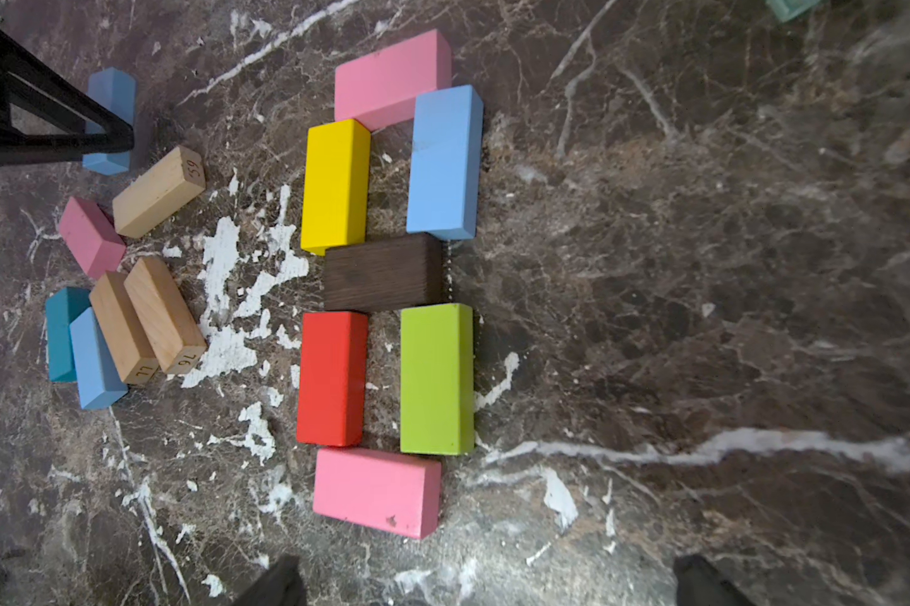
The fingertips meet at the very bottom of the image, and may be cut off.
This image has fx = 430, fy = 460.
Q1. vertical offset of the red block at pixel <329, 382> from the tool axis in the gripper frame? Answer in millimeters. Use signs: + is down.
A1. 21

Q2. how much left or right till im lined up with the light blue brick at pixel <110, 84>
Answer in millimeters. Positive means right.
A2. -251

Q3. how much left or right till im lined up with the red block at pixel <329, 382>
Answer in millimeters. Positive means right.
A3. -78

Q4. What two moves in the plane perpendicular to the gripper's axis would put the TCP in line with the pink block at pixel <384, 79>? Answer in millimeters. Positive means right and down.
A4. (-52, -101)

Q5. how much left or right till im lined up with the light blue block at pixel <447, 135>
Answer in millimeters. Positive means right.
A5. -19

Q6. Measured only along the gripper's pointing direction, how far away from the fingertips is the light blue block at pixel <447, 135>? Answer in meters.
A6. 0.144

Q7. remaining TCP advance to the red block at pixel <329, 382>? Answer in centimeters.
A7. 11.2

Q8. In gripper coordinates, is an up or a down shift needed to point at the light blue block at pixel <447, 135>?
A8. up

